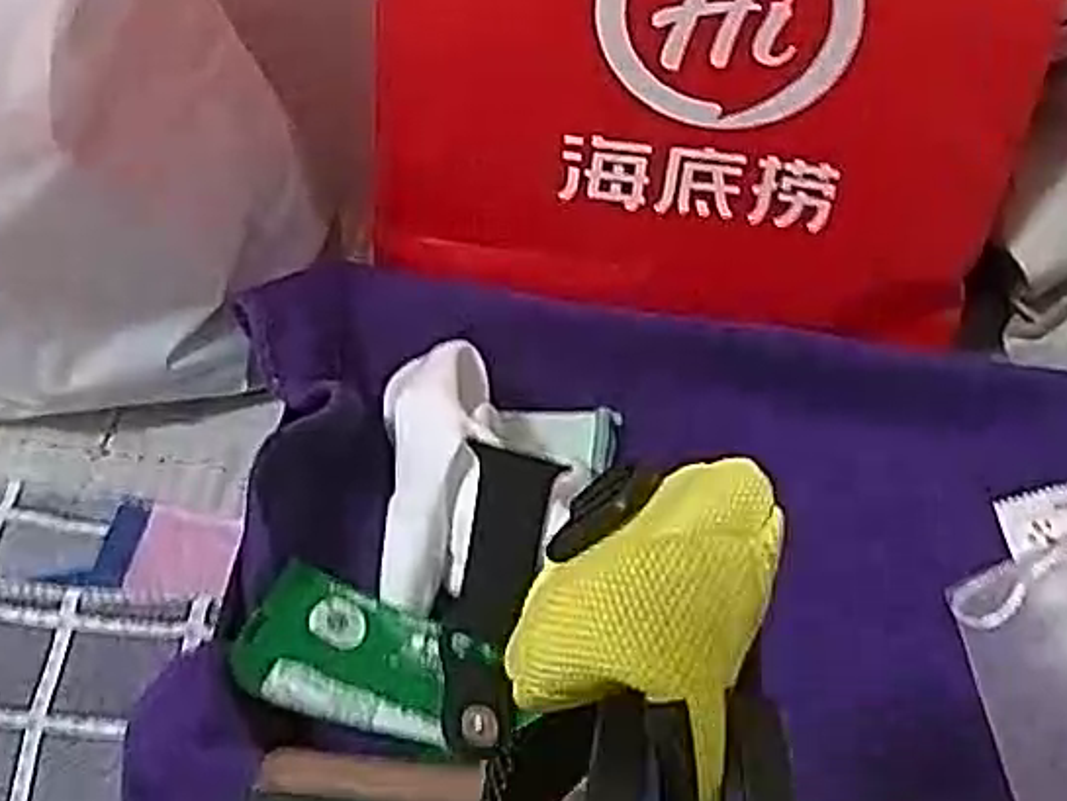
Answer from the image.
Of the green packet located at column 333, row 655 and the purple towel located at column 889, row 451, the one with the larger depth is the purple towel.
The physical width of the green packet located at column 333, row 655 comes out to 5.9 cm.
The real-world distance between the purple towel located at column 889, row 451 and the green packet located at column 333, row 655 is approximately 22.6 cm.
